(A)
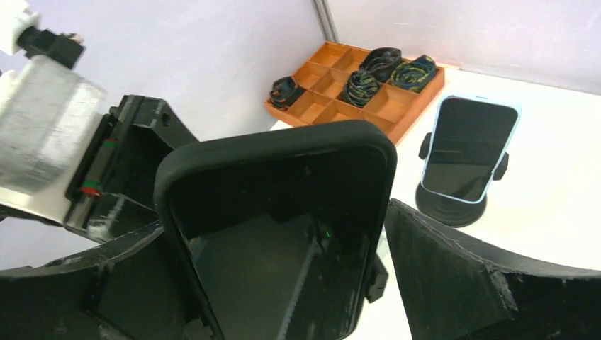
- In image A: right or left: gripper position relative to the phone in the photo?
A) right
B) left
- B
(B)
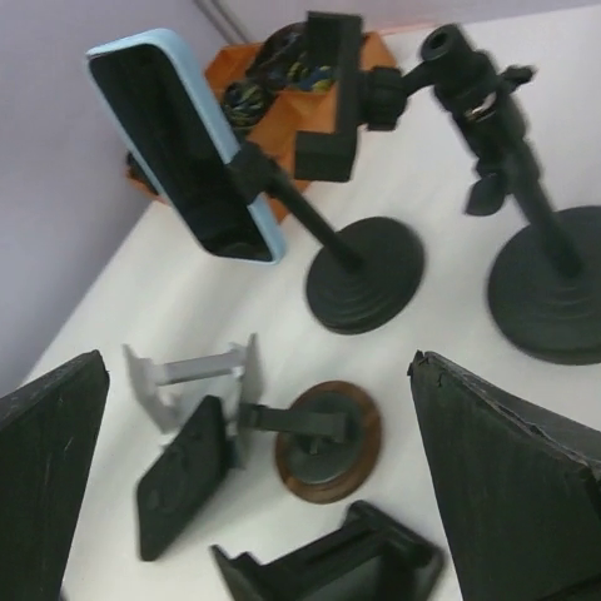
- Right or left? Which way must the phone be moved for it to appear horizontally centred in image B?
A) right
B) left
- A
